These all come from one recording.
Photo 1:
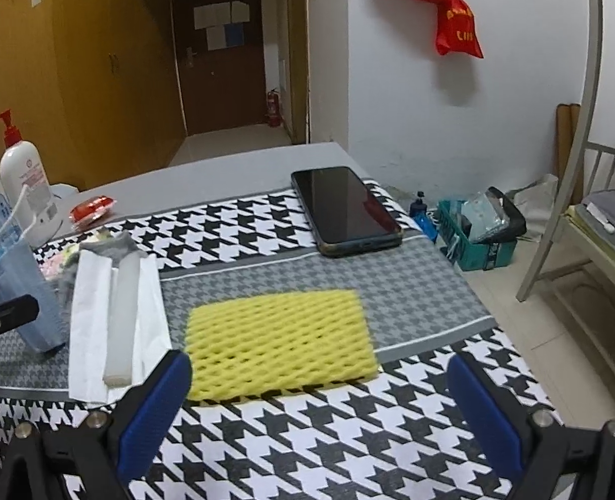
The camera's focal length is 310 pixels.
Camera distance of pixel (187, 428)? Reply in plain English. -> 0.143m or so.
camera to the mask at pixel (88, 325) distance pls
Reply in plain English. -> It's 0.176m away.
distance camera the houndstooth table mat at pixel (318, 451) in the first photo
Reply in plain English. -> Depth: 0.133m.
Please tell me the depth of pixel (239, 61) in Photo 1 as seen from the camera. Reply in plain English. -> 3.081m, roughly.
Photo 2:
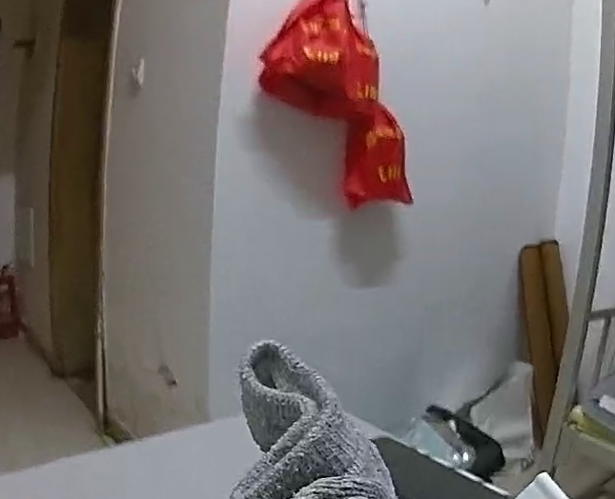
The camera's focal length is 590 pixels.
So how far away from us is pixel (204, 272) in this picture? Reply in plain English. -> It's about 1.457m away.
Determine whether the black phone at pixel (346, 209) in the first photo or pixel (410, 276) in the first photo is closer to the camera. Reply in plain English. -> Pixel (410, 276) in the first photo, I think.
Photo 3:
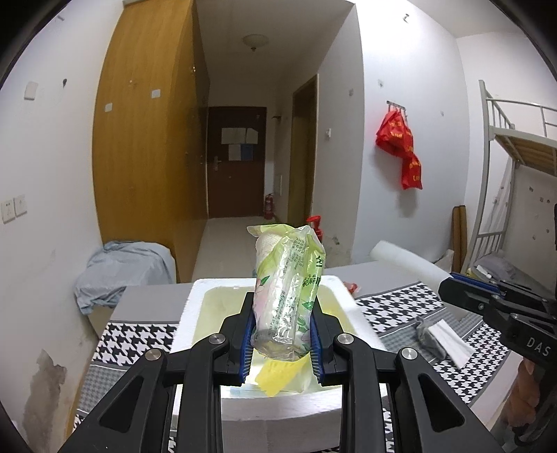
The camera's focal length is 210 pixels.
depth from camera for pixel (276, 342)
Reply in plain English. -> About 0.083m from the camera.
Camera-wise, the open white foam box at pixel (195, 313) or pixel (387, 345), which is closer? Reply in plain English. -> That's the open white foam box at pixel (195, 313).
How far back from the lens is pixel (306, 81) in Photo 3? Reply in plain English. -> It's about 1.982m away.
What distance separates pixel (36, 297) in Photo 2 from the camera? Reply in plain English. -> Roughly 2.971m from the viewpoint.
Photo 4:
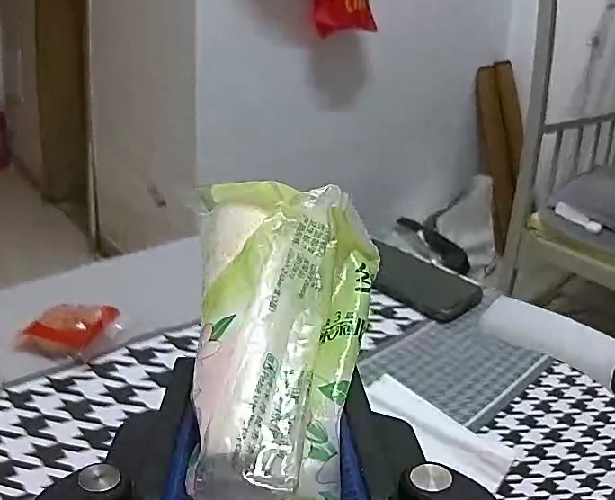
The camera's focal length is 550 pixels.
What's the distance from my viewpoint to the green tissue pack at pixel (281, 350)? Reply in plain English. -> Maybe 0.101m.
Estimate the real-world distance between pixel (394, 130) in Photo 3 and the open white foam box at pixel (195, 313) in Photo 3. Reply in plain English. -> Estimated: 1.551m.
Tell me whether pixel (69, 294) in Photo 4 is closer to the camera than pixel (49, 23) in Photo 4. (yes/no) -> Yes
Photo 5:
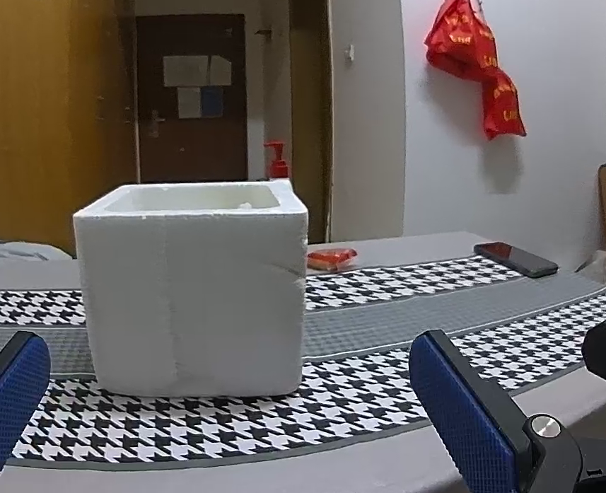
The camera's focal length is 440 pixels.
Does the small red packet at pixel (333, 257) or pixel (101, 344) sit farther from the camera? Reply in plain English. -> The farther one is the small red packet at pixel (333, 257).
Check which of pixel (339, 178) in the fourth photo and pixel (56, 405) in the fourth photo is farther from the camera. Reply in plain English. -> It would be pixel (339, 178) in the fourth photo.
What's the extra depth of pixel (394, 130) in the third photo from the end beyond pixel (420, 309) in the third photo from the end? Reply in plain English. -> About 0.743m further away.
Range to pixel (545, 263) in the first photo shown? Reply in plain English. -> Depth: 1.207m.
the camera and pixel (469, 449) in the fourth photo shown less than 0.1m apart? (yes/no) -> No
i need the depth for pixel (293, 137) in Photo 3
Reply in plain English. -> 2.595m, roughly.
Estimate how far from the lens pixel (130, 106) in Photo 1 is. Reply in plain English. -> It's about 1.769m away.
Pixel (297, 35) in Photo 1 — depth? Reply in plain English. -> 2.133m or so.
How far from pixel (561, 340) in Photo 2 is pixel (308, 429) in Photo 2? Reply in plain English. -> 2.419m
